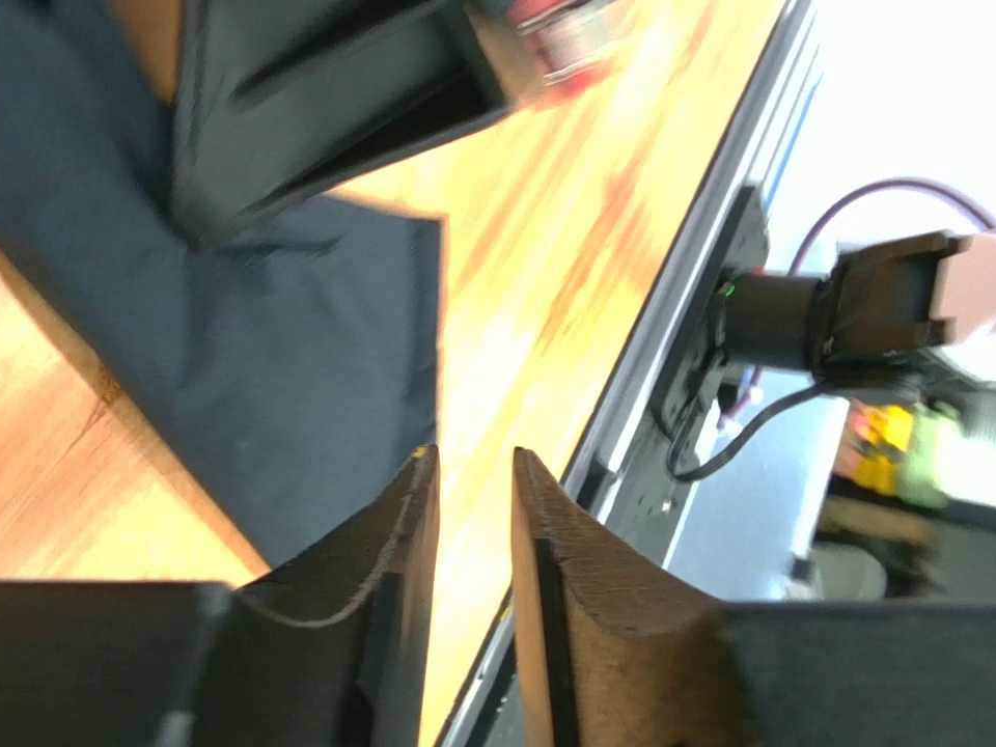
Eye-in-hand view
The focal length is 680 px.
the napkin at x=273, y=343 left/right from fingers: 2.2 inches left
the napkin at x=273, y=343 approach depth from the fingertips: 1.8 inches
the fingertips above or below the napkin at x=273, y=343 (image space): below
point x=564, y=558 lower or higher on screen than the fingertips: lower
